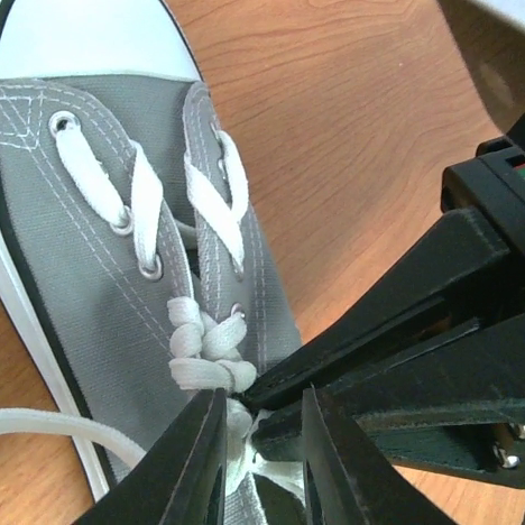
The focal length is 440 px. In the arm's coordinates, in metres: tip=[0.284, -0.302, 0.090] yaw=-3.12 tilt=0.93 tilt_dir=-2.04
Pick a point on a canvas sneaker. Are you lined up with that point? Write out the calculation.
Canvas sneaker: pixel (43, 256)
Where the gripper would land if lowered vertically: (149, 417)
Gap right in the image: about -0.045 m
Gap up in the image: about 0.044 m
Image right, in the arm's axes = (cos(yaw), sin(yaw)) = (cos(-3.12), sin(-3.12)) = (-1.000, -0.022)
Image up, in the arm's axes = (-sin(yaw), cos(yaw)) = (0.022, -1.000)
Move = gap right * image right + gap up * image up = -0.045 * (-1.000, -0.022) + 0.044 * (0.022, -1.000) = (0.046, -0.043) m
New position = tip + move = (0.284, -0.302) + (0.046, -0.043) = (0.330, -0.345) m
Distance to move = sqrt(0.046^2 + (-0.043)^2) = 0.063 m
Lined up (within 0.02 m)? 0.063 >= 0.02, so no
